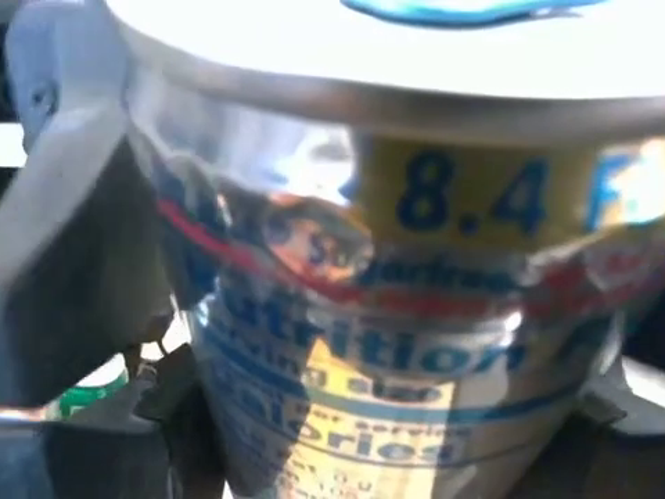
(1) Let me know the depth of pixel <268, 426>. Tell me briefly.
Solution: From the lens, pixel <268, 426> is about 6.4 cm away.
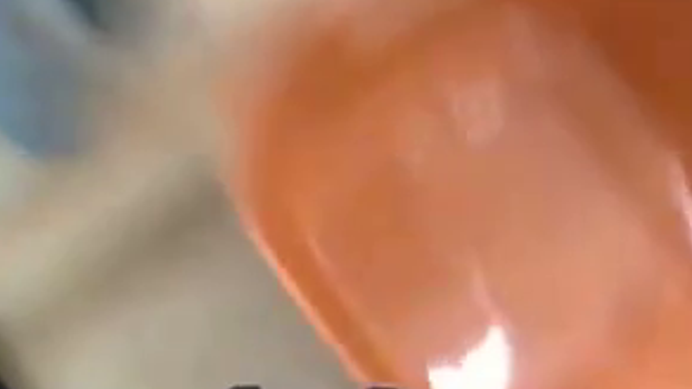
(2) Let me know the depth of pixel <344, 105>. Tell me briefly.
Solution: From the lens, pixel <344, 105> is about 31.8 cm away.
